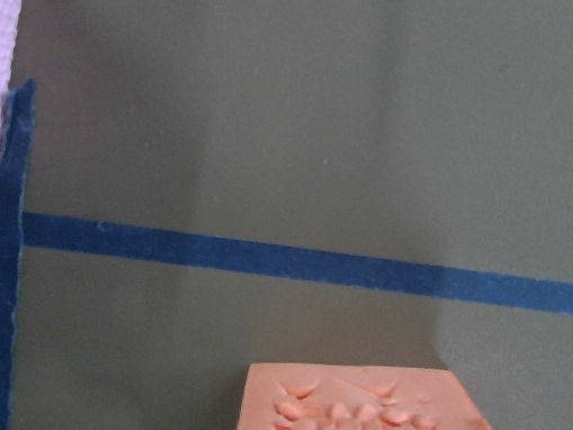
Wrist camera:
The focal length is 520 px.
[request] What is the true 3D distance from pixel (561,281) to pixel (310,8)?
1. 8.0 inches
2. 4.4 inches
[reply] 2
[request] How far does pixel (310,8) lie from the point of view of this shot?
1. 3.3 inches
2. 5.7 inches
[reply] 2
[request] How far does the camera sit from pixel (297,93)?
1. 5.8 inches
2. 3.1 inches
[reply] 1
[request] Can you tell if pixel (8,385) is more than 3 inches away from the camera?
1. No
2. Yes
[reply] 2
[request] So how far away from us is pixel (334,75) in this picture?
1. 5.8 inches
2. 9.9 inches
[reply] 1
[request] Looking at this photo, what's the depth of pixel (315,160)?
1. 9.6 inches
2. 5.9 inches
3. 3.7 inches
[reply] 2
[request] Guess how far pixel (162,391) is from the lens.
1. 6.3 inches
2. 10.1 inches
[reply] 1
